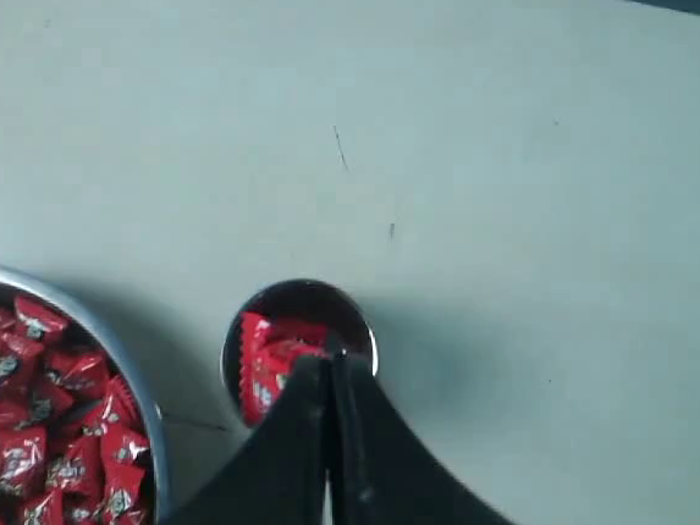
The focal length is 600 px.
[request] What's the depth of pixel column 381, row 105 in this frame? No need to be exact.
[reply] Close to 0.35 metres.
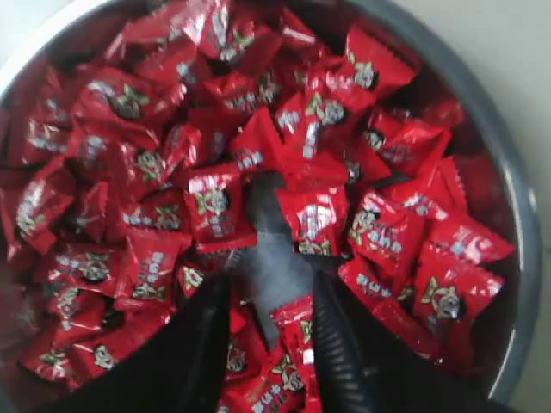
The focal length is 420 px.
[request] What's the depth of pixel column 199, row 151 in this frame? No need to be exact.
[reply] Close to 0.17 metres.
